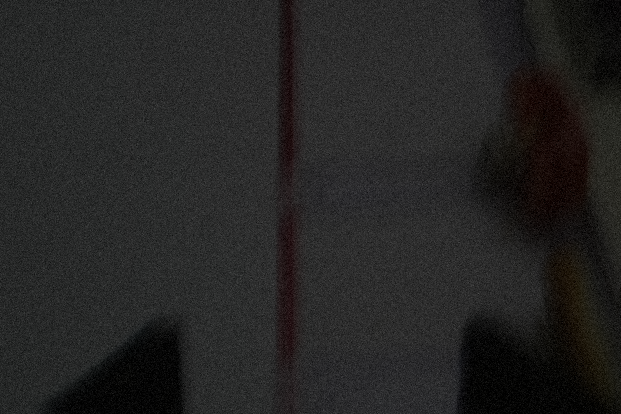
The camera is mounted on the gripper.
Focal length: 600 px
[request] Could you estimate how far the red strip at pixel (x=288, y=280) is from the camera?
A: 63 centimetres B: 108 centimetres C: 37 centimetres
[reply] C
